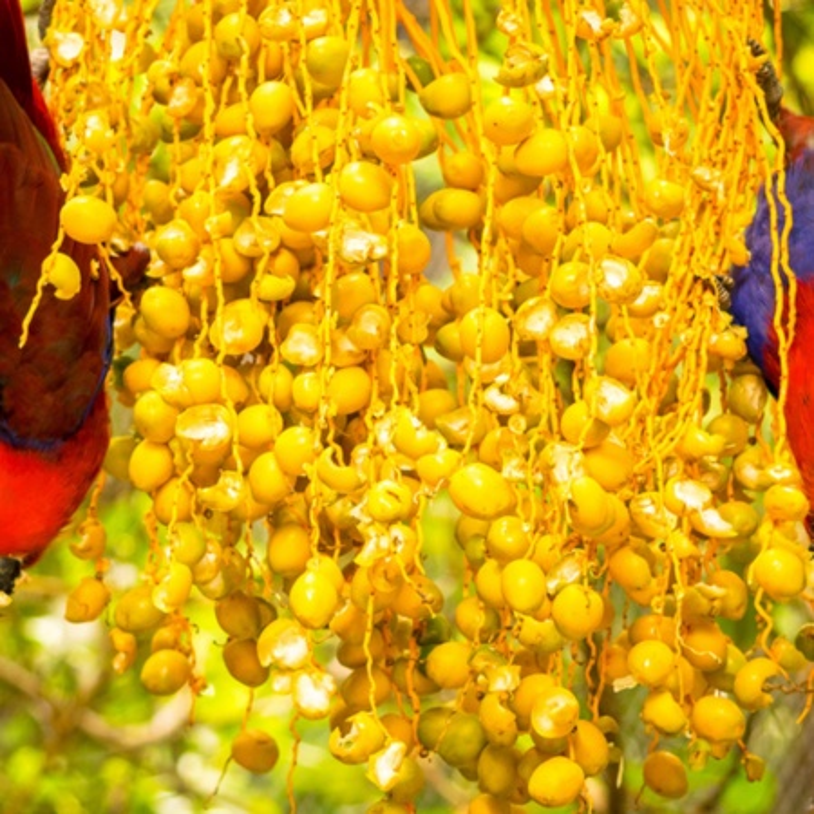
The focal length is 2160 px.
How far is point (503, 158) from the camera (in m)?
0.800
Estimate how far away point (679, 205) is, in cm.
80.9
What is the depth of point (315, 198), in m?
0.753
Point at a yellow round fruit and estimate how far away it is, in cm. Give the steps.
Pixel: (482, 492)
Edge pixels: (451, 478), (514, 505)
Span in pixels = √((514 − 451)² + (505 − 478)²) = 69 px
Physical span ≈ 2.4 cm
Distance = focal length × physical span / span in pixels = 2160 × 2.4 / 69 = 75.1 cm
